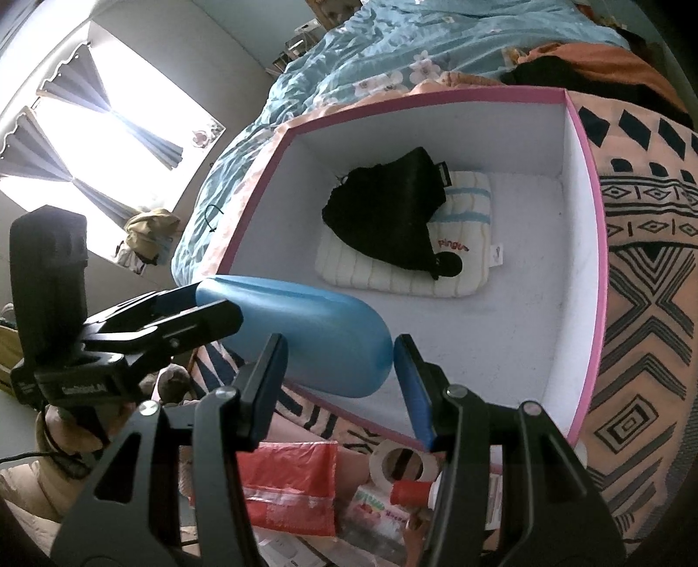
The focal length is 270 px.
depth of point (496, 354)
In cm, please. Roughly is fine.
17 cm

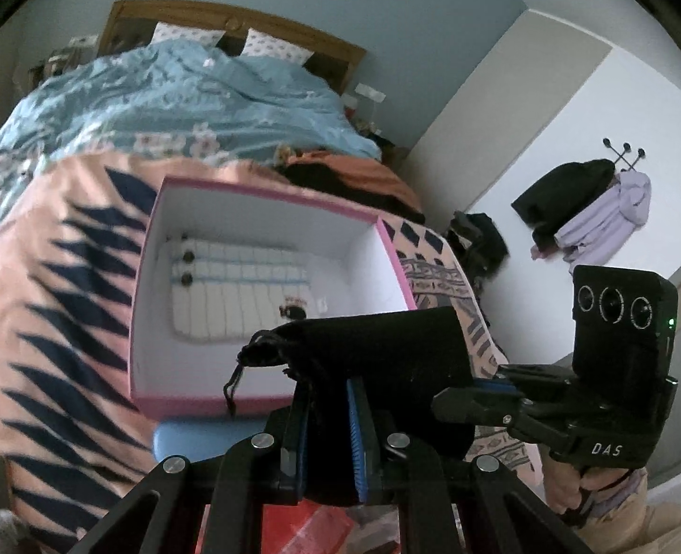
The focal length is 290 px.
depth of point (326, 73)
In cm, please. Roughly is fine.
141 cm

